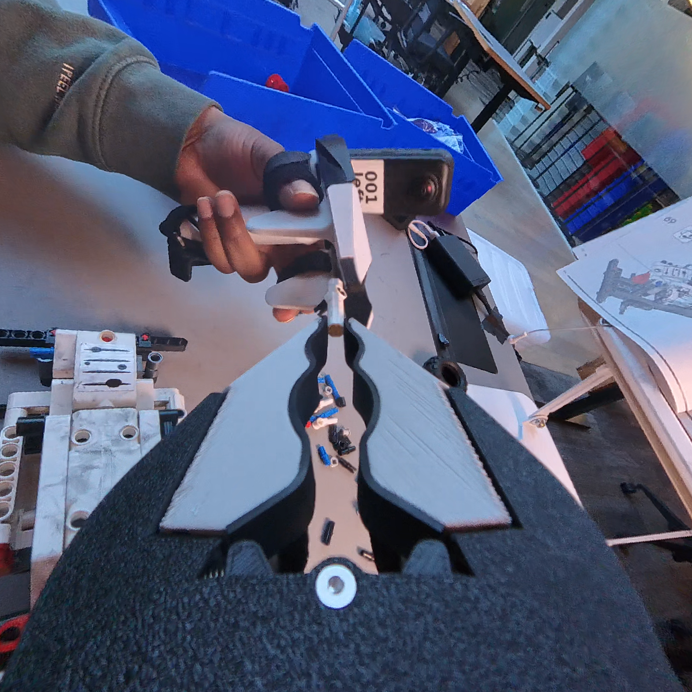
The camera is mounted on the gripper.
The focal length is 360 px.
The Euclidean distance from the black adapter at <457, 265> to the open instruction booklet at <673, 301> measures 0.280 meters.
Checking the open instruction booklet at <673, 301> against the black adapter at <457, 265>, the farther from the camera turns out to be the black adapter.
The z-distance from the camera to point <420, 78> is 3.374 meters.
When the white brick model at <90, 416> and point <678, 154> are compared by camera distance, the farther is point <678, 154>.
The scene depth at the small beige connector pin at <334, 308> is 0.143 meters.
The camera's distance to point <689, 81> comes out to 3.574 meters.
Point <139, 510> has a depth from the camera of 0.064 meters.
